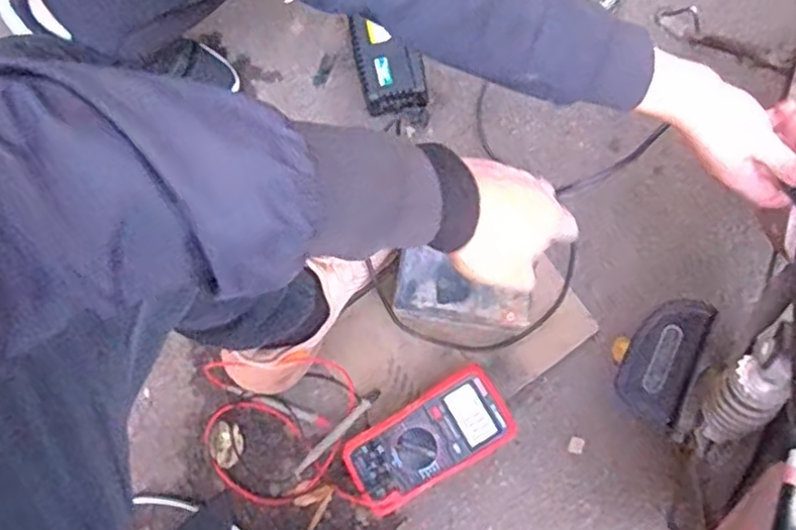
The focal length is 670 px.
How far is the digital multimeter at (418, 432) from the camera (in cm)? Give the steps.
Endpoints: (353, 486), (501, 396)
Actual size ≈ 19.7 cm
Size in the image = √((501 - 353)² + (486 - 396)²) = 173 px
Depth = focal length · actual size / size in the image = 670 · 19.7 / 173 = 76.3 cm
